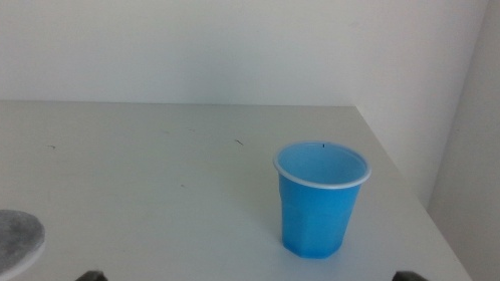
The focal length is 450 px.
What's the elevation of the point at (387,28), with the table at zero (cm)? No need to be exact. Measured up from the table, the point at (387,28) is at 11 centimetres.
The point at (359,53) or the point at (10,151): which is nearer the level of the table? The one that's lower is the point at (10,151).
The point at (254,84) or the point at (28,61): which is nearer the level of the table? The one that's lower is the point at (254,84).
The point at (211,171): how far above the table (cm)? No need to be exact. Measured up from the table, the point at (211,171) is at 0 centimetres.
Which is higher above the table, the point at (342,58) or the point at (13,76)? Of the point at (342,58) and the point at (13,76), the point at (342,58) is higher.
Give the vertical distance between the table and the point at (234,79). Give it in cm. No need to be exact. The point at (234,79) is 4 centimetres above the table.
